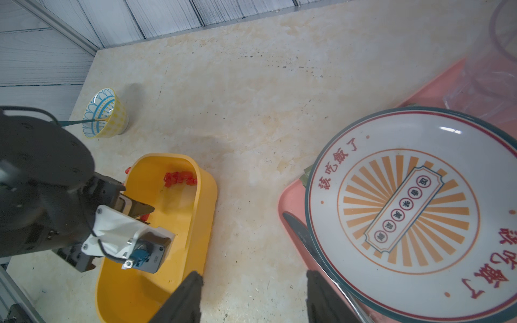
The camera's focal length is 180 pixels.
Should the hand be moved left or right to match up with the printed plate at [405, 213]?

Right

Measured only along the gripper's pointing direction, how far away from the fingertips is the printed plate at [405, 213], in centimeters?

9.8 centimeters

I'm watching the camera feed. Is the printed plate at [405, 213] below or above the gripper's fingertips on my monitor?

Above

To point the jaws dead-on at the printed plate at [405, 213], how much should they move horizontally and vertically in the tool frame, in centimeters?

Right by 16.5 centimeters, then down by 3.9 centimeters

